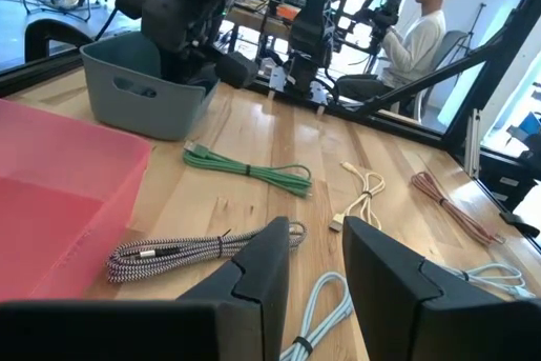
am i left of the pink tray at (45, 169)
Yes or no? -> no
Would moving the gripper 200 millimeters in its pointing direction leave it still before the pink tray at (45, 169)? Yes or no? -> no
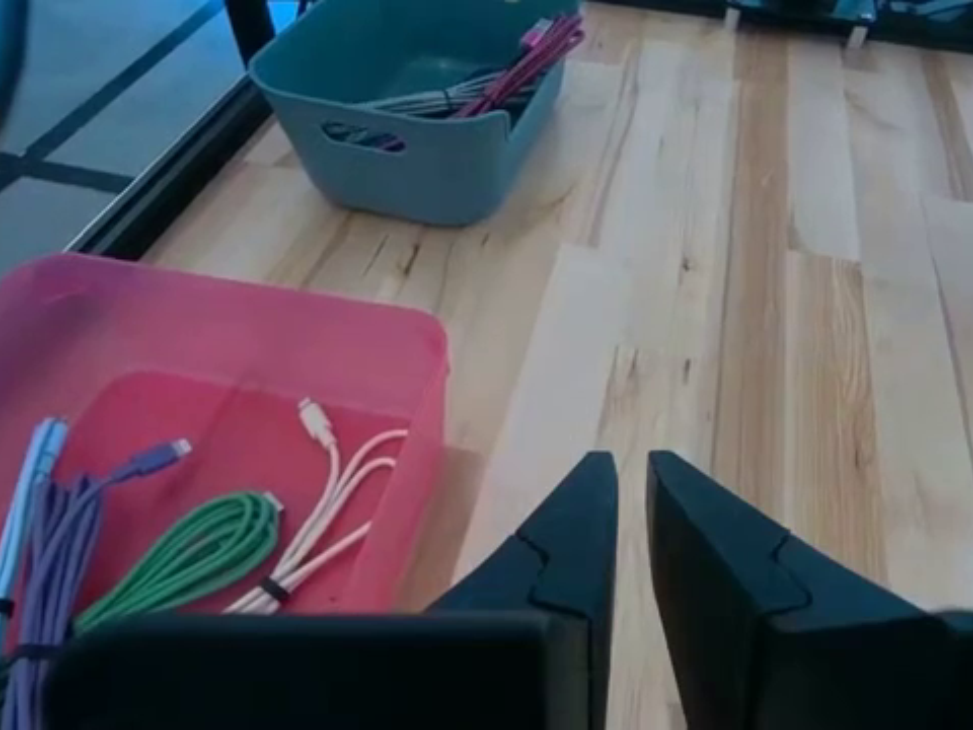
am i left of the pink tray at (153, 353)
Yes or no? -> no
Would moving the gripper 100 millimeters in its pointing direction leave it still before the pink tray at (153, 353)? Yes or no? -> yes
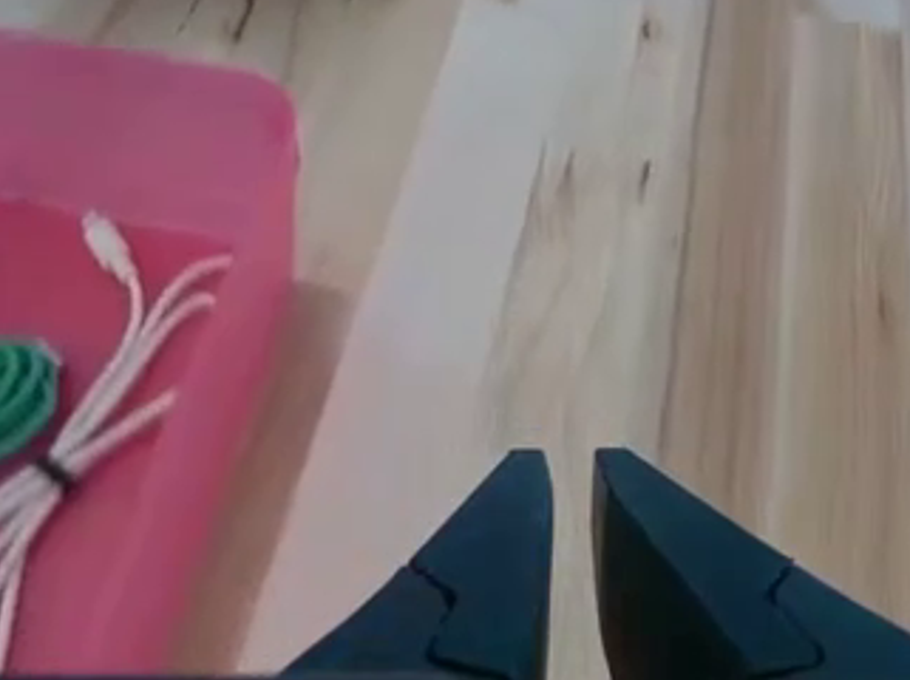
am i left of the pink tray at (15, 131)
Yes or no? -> no
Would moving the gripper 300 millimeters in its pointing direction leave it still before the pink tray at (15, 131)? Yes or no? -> no
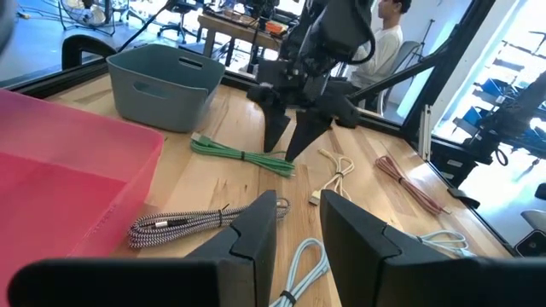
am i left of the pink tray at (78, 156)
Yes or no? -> no
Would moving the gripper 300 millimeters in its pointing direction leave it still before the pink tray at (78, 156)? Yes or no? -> no
